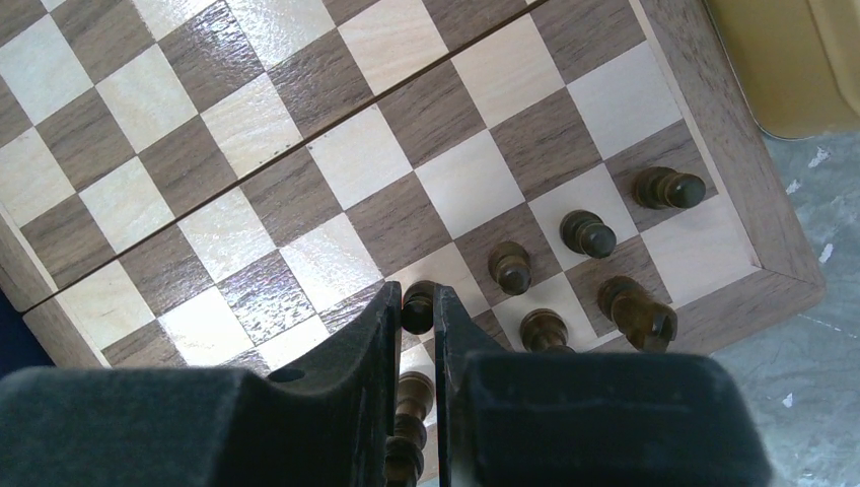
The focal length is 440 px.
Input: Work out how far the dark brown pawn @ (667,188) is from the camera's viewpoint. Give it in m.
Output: 0.136 m
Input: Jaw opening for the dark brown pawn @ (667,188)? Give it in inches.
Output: 0.5 in
